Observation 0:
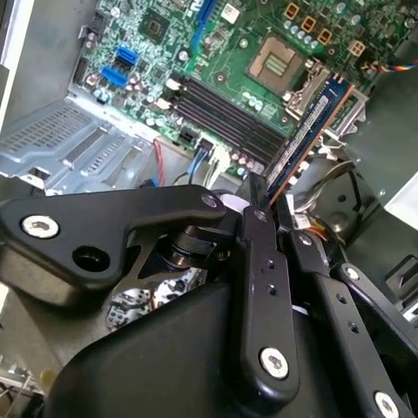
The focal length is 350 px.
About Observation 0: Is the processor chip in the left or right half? right
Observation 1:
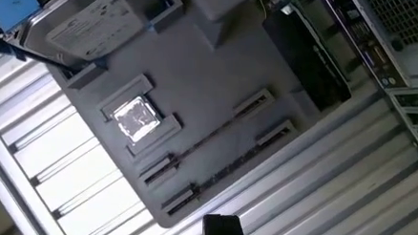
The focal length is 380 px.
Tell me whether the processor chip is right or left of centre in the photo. left
